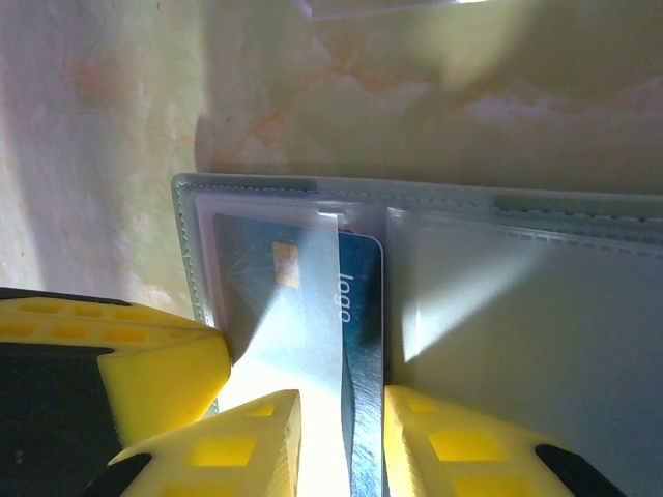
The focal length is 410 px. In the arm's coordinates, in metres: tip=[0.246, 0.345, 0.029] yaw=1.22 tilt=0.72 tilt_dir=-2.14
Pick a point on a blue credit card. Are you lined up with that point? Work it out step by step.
Blue credit card: at (361, 300)
Going straight down, the gripper lands at: (361, 391)
Error right in the image ≈ 0.001 m
Error up in the image ≈ 0.025 m
Image right, in the arm's axes = (cos(yaw), sin(yaw)) = (cos(1.22), sin(1.22)) = (0.344, 0.939)
Image up, in the arm's axes = (-sin(yaw), cos(yaw)) = (-0.939, 0.344)
Move = error right × image right + error up × image up = 0.001 × (0.344, 0.939) + 0.025 × (-0.939, 0.344) = (-0.023, 0.010) m
Target = tip + move = (0.246, 0.345) + (-0.023, 0.010) = (0.223, 0.355) m
Length of the move = √((-0.023)² + 0.010²) = 0.025 m
Lined up (within 0.02 m)? 0.025 ≥ 0.02, so no
